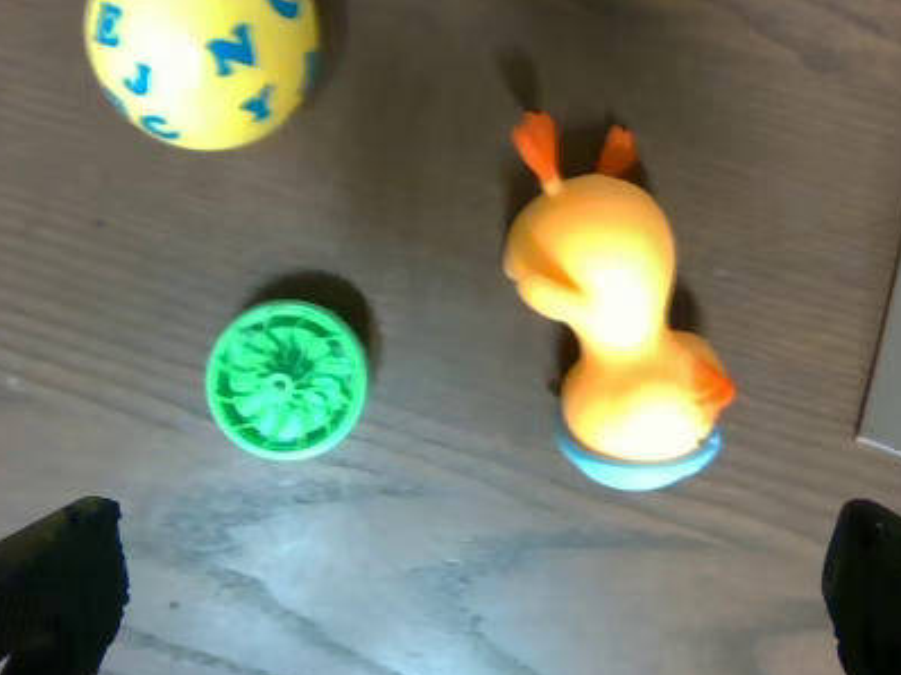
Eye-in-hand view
To pick up the green disc toy, how wide is it across?
A: 1.8 centimetres
B: 3.0 centimetres
C: 5.0 centimetres

C: 5.0 centimetres

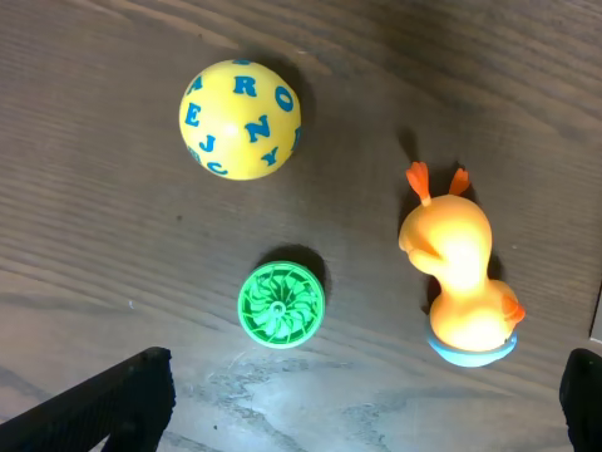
To pick up the yellow ball, how wide is it across?
A: 2.5 centimetres
B: 4.0 centimetres
C: 6.2 centimetres
D: 9.8 centimetres

C: 6.2 centimetres

